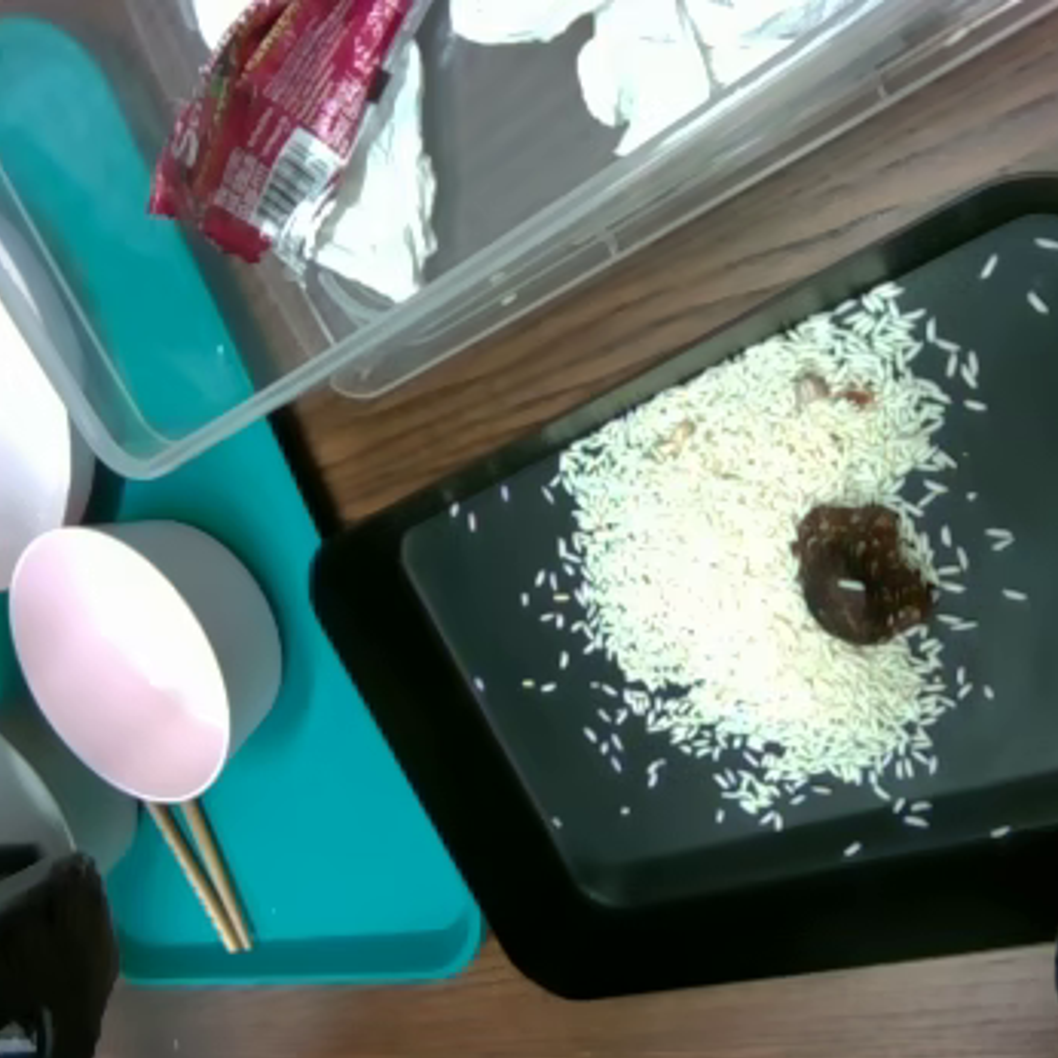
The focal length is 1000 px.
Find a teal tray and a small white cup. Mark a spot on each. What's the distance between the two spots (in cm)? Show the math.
Teal tray: at (356, 897), depth ≈ 45.2 cm
Small white cup: at (145, 628), depth ≈ 41.6 cm
Difference across the image ≈ 14.9 cm
Depth difference = 45.2 - 41.6 = 3.6 cm
Distance = sqrt(difference across the image^2 + depth difference^2) = sqrt(14.9^2 + 3.6^2) = 15.3 cm
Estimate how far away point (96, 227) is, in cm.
38.4
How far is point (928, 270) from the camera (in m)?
0.259
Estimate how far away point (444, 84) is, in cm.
29.3
